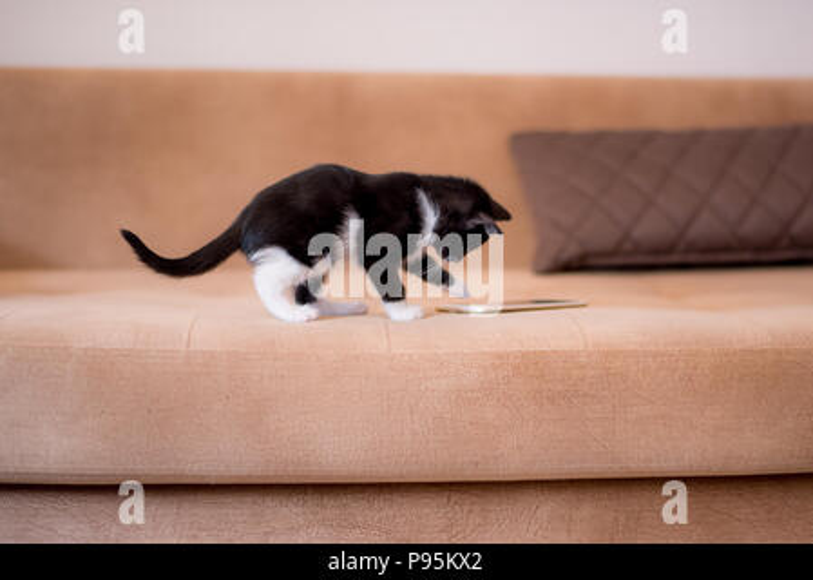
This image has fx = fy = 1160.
Judging by eye, the white smartphone is 106.2 cm from the camera.
The black and white kitten sits 102.8 cm from the camera.
The distance between the camera and the point at (x=721, y=394) comes out to 95.6 cm.
The range from the camera to the point at (x=125, y=169) is 135.5 cm.
The scene depth at the point at (x=216, y=194) is 136.3 cm.
Measured in 3D, the distance from the black and white kitten at (x=335, y=212) to the white smartphone at (x=511, y=307) is 18.3 cm.
The estimated depth of the point at (x=806, y=236) from the camera is 133.1 cm.
